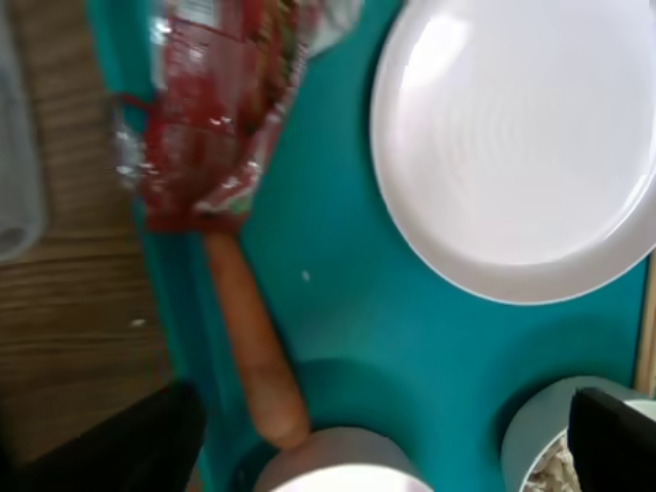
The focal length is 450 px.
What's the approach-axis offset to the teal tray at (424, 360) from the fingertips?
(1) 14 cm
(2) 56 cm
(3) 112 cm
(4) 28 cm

1

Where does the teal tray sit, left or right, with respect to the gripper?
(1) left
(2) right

2

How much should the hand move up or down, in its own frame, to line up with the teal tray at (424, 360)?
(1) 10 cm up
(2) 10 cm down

2

